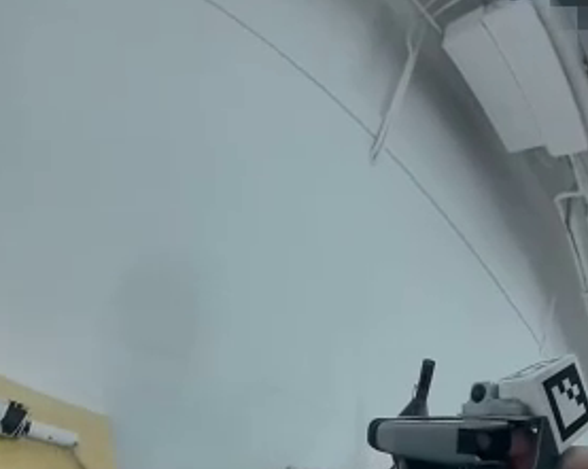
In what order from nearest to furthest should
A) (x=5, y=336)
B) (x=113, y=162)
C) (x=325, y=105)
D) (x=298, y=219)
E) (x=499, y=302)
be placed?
(x=5, y=336)
(x=113, y=162)
(x=298, y=219)
(x=325, y=105)
(x=499, y=302)

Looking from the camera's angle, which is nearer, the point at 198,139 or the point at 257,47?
the point at 198,139

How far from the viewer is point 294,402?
1057 millimetres

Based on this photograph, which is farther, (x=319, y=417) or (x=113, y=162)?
(x=319, y=417)

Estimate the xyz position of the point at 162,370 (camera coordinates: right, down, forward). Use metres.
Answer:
(-0.395, 0.387, 0.845)

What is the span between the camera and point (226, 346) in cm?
96.2

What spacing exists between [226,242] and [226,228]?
1.89 inches

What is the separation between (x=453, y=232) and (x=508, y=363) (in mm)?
1281

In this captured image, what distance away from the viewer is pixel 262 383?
1005 mm

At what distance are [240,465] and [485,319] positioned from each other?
5.845 feet

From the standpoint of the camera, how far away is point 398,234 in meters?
1.471

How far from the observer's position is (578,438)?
17.3 cm

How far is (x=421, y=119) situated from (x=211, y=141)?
1204 mm

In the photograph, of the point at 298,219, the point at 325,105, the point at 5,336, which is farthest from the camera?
the point at 325,105

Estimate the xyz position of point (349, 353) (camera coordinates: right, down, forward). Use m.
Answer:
(0.228, 0.478, 1.225)

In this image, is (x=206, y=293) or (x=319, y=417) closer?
(x=206, y=293)

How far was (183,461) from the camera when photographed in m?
0.812

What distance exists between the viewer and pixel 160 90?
984mm

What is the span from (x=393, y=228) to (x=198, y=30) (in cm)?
111.8

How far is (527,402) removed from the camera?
0.659 ft

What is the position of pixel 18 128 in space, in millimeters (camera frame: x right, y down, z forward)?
(-753, -337, 747)

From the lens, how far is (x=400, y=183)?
1528 mm

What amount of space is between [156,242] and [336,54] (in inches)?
45.32
